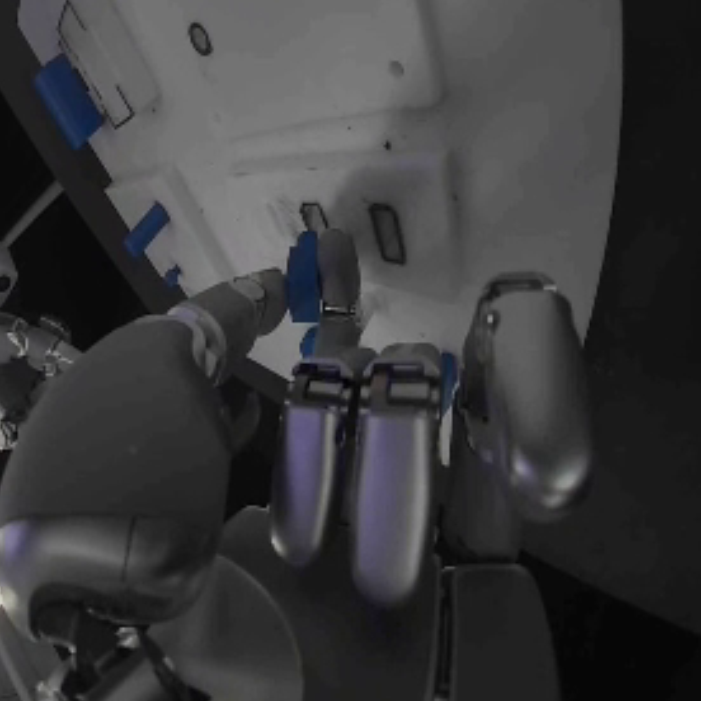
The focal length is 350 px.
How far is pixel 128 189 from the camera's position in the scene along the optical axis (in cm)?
22.9

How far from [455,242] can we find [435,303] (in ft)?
0.12

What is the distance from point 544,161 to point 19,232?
131.1cm

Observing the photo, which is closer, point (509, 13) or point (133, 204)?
point (509, 13)

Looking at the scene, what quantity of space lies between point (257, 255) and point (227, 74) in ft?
0.35

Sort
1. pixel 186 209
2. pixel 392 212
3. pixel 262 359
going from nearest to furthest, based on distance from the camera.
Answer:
1. pixel 392 212
2. pixel 186 209
3. pixel 262 359

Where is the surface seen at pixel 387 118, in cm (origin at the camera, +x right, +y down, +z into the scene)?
(1.5, -6.4, 11.1)

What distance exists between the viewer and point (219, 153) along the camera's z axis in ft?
0.55

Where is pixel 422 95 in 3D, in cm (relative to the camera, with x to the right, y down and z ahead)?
(2.4, -5.8, 9.0)

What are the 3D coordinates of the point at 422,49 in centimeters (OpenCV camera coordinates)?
(2.3, -6.4, 8.1)

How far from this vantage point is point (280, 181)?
0.15m

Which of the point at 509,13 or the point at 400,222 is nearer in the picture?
the point at 509,13

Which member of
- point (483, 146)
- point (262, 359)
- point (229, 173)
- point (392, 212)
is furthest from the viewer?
point (262, 359)

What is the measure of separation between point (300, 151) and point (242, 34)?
0.159ft

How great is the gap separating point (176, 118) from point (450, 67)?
0.509ft

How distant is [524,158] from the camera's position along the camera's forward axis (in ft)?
0.32

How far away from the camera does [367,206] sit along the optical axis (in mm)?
132

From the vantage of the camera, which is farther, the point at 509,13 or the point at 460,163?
the point at 460,163

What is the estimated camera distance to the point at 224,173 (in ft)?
0.58

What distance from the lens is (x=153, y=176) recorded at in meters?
0.20

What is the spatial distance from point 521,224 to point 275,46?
9.8cm

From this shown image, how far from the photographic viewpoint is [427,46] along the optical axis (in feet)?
0.27

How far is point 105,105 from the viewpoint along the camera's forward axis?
15.2 cm
